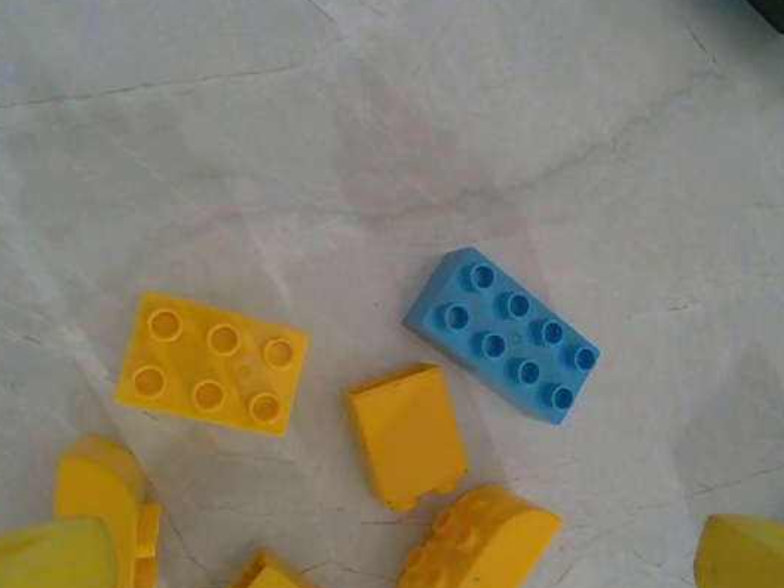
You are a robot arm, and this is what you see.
If the yellow legos started tipping sideways toward the blue brick seen at <505, 336>, which side of the yellow legos, right or left as the camera sees it, would need a brace?
Answer: right
Suppose a caption reads 'the blue brick seen at <505, 336> appears on the right side of the yellow legos'. Is the caption in error?
Answer: no
